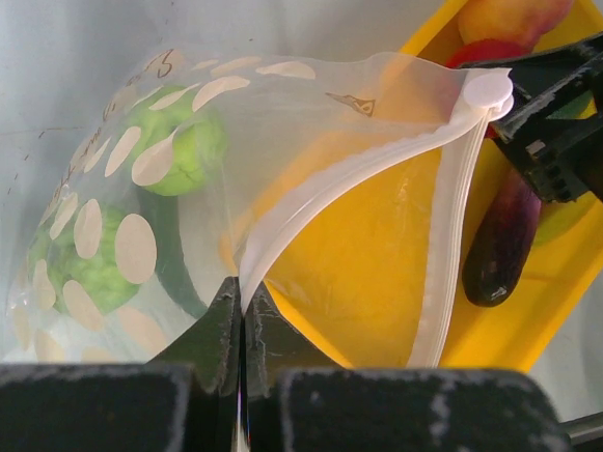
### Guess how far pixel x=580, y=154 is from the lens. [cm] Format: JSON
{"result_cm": 29.4}

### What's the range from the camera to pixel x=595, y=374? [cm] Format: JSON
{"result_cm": 47.6}

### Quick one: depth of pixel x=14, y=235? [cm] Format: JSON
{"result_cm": 29.1}

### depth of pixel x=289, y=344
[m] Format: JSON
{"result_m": 0.090}

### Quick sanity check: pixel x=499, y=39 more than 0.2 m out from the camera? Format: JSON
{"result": true}

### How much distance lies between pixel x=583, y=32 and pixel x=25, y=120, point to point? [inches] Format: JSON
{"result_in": 18.0}

